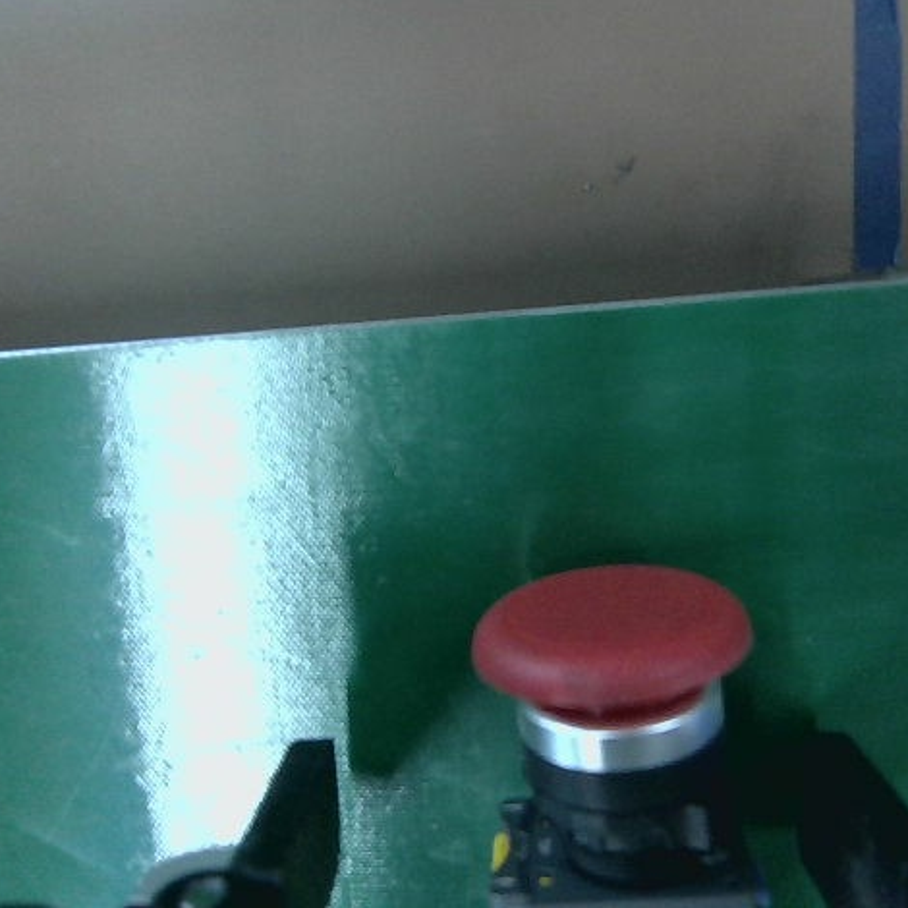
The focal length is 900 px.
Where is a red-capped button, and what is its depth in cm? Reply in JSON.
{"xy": [599, 642], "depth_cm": 13.0}
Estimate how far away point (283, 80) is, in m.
0.211
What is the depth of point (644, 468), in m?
0.146
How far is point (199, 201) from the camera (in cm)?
21.6
